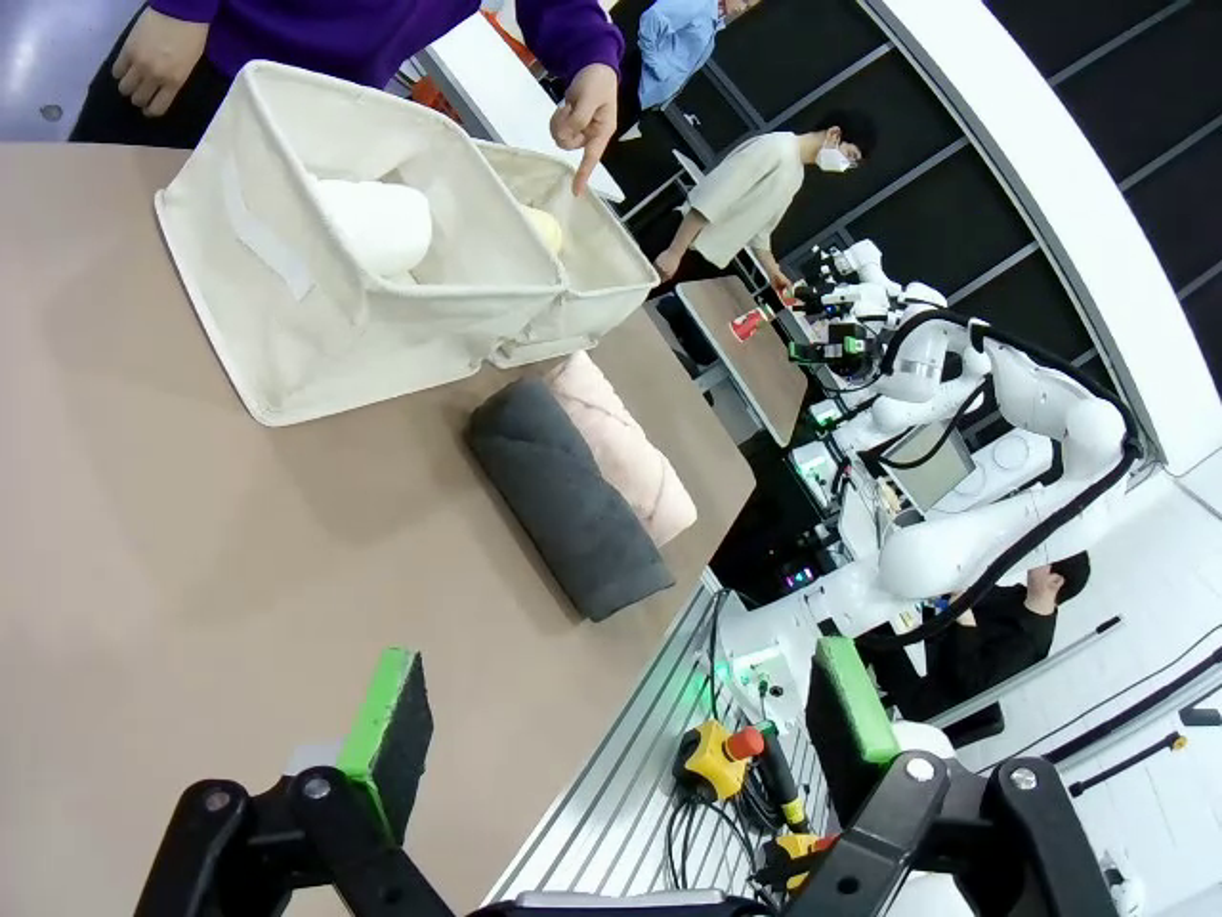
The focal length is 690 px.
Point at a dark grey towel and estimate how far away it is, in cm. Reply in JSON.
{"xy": [596, 545], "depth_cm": 55.2}
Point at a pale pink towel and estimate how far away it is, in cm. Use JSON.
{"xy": [634, 467], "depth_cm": 69.1}
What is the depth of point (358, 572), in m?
0.423
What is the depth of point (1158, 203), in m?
3.045
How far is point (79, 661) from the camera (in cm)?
24.7
